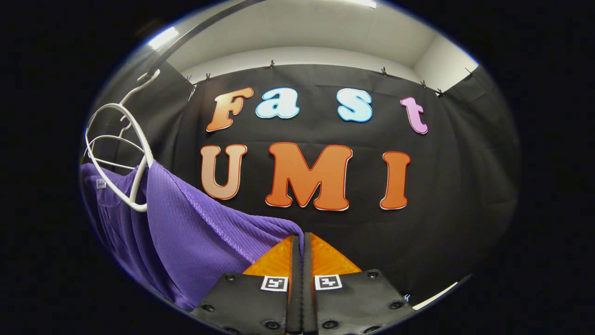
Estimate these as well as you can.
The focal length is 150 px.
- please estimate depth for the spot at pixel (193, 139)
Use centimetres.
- 73.6 centimetres
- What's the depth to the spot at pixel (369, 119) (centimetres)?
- 65.0 centimetres
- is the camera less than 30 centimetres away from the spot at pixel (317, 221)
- no
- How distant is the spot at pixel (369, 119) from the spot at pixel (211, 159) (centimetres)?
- 85.2 centimetres
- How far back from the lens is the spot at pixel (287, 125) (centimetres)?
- 67.3 centimetres
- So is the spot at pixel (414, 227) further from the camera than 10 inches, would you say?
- yes
